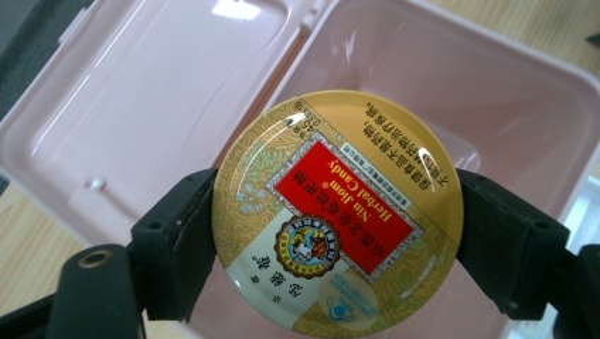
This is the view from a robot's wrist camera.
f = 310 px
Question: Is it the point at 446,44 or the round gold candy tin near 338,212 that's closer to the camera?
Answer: The round gold candy tin near 338,212 sits closer.

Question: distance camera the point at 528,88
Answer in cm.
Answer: About 18.6cm.

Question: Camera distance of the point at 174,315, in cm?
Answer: 6.8cm, roughly.

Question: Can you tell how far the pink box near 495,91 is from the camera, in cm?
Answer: The pink box near 495,91 sits about 20.2cm away.

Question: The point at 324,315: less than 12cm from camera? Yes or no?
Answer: Yes.

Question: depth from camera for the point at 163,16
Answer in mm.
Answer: Estimated at 229mm.

